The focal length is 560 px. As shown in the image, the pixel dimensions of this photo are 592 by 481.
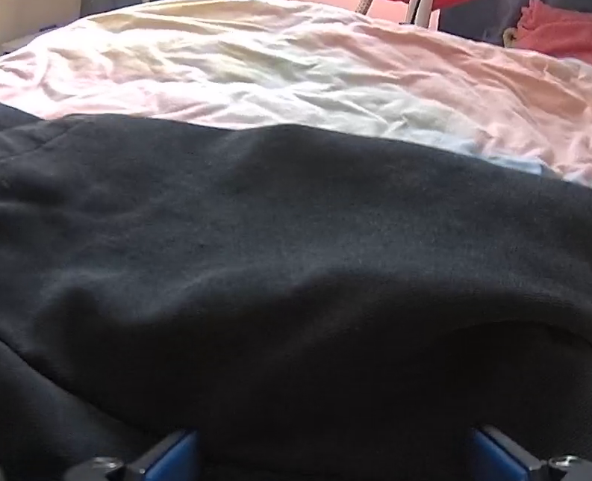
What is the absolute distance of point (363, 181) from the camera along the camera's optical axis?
0.677 feet

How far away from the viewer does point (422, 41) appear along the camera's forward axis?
0.68 m

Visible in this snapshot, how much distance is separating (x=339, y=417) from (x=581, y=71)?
2.251 ft

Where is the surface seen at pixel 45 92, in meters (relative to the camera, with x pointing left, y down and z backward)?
(0.244, -0.149, -0.493)

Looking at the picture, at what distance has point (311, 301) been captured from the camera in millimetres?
146

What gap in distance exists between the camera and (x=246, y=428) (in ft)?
0.45

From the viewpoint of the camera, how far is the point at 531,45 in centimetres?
141.2

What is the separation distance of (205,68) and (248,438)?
48.6 cm

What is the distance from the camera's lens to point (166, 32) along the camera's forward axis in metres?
0.64

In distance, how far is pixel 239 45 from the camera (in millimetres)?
599

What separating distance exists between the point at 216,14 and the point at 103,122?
1.660 ft

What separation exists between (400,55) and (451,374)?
563 mm

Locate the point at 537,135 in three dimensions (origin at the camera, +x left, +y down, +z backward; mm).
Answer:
(-230, -107, -498)

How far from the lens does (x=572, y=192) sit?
0.714 feet

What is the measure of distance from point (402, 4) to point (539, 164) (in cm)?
116.5

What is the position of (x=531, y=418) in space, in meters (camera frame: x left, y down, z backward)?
(-0.065, 0.048, -0.139)

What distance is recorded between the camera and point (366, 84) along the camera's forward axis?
0.56 m
